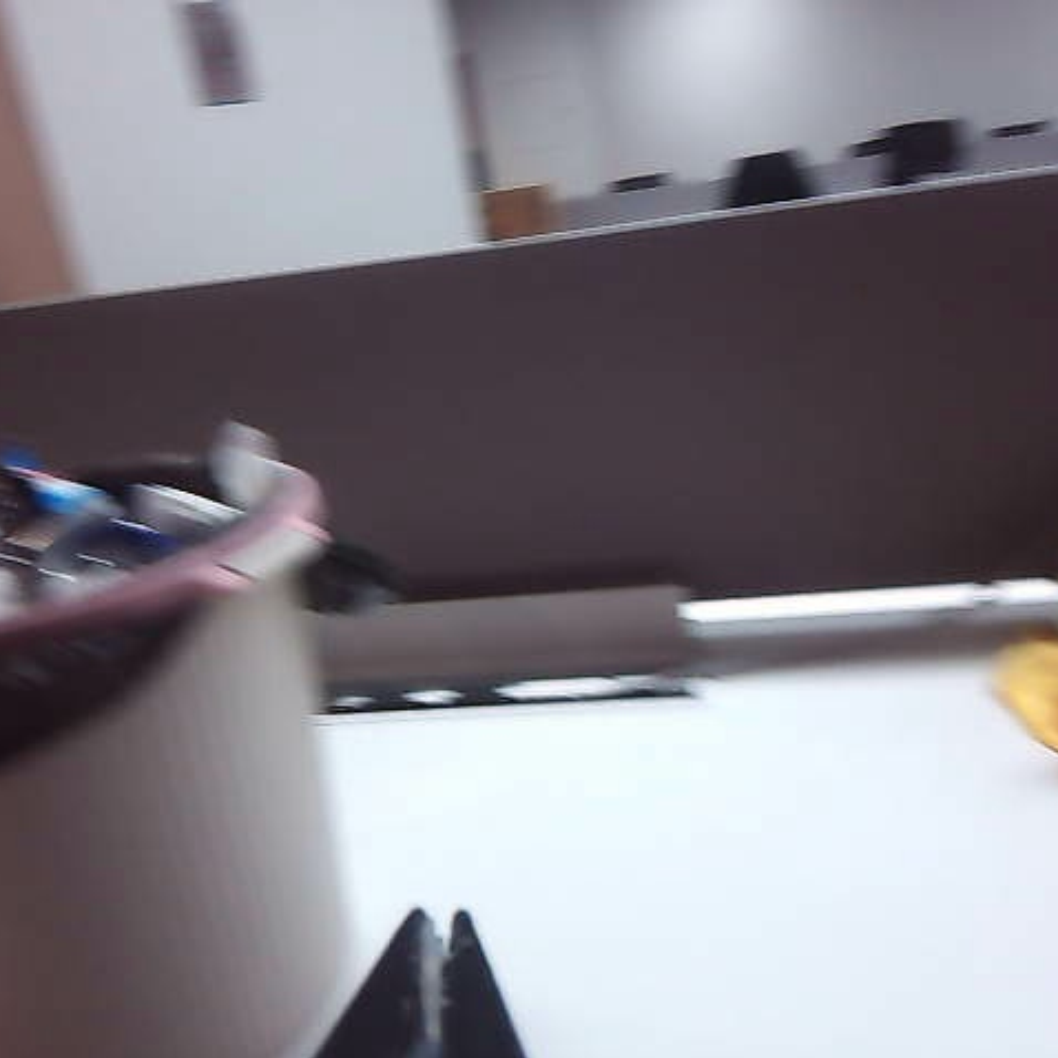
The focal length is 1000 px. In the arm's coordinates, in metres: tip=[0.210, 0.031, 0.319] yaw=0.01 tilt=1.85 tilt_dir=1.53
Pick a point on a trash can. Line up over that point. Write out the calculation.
Trash can: pixel (122, 879)
Where the gripper would land: below the image
Offset right in the image: about -0.192 m
Offset up in the image: about 0.279 m
Image right, in the arm's axes = (cos(yaw), sin(yaw)) = (cos(0.01), sin(0.01)) = (1.000, 0.010)
Image up, in the arm's axes = (-sin(yaw), cos(yaw)) = (-0.010, 1.000)
Move = offset right * image right + offset up * image up = -0.192 * (1.000, 0.010) + 0.279 * (-0.010, 1.000) = (-0.195, 0.277) m
Target = tip + move = (0.210, 0.031) + (-0.195, 0.277) = (0.015, 0.308) m
Length of the move = sqrt((-0.195)^2 + 0.277^2) = 0.339 m
Lined up already (within 0.02 m)? 0.339 >= 0.02, so no
